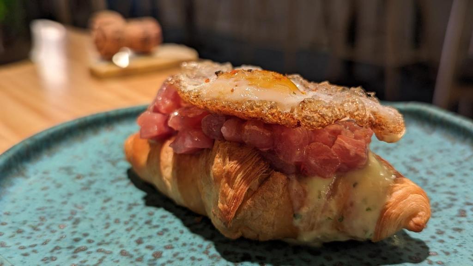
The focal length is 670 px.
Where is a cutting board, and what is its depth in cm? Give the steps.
Pixel: (142, 60)
Edges: (90, 70), (196, 52)
Size in pixels = sqrt((196 - 90)**2 + (70 - 52)**2) = 108 px
Real size ~ 11.5 cm
Depth = focal length * real size / size in pixels = 670 * 11.5 / 108 = 71.3 cm
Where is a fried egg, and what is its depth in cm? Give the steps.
Pixel: (283, 99)
Edges: (170, 78), (403, 121)
Size in pixels = sqrt((403 - 170)**2 + (121 - 78)**2) = 237 px
Real size ~ 11.7 cm
Depth = focal length * real size / size in pixels = 670 * 11.7 / 237 = 33.1 cm
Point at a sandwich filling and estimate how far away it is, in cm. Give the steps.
Pixel: (257, 135)
Edges: (139, 116), (366, 156)
Size in pixels = sqrt((366 - 139)**2 + (156 - 116)**2) = 230 px
Real size ~ 11.6 cm
Depth = focal length * real size / size in pixels = 670 * 11.6 / 230 = 33.8 cm
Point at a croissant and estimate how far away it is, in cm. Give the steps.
Pixel: (280, 195)
Edges: (134, 169), (429, 216)
Size in pixels = sqrt((429 - 134)**2 + (216 - 169)**2) = 299 px
Real size ~ 15.0 cm
Depth = focal length * real size / size in pixels = 670 * 15.0 / 299 = 33.6 cm
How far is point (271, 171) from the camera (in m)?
0.339
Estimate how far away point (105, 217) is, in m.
0.369
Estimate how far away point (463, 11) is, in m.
0.804
